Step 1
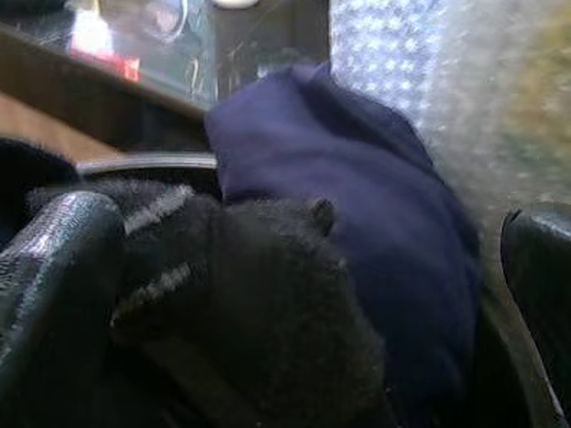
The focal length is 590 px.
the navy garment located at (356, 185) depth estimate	20.9 centimeters
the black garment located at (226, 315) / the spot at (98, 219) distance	4.2 centimeters
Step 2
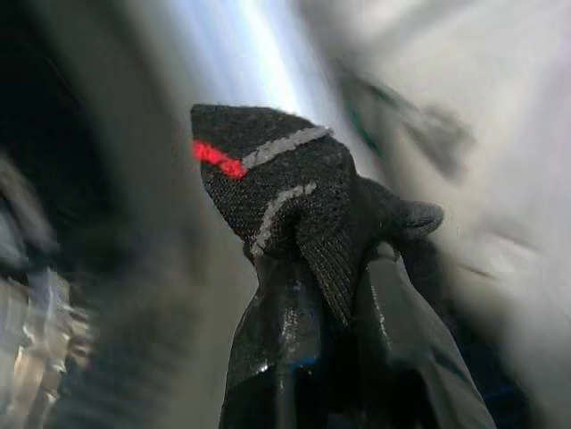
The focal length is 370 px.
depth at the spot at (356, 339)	6.7 centimeters
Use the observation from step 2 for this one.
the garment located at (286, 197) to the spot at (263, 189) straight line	0.5 centimeters
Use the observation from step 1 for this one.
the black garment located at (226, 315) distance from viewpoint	12.3 centimeters
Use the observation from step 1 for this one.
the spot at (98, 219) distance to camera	9.1 centimeters
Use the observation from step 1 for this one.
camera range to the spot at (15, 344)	6.3 centimeters
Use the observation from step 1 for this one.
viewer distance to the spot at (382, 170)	21.3 centimeters
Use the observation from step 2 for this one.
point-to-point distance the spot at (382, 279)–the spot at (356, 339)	1.2 centimeters
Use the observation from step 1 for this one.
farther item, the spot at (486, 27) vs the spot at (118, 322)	the spot at (486, 27)
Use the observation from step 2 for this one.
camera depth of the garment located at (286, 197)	7.0 centimeters
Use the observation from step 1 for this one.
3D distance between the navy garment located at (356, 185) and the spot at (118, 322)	11.6 centimeters
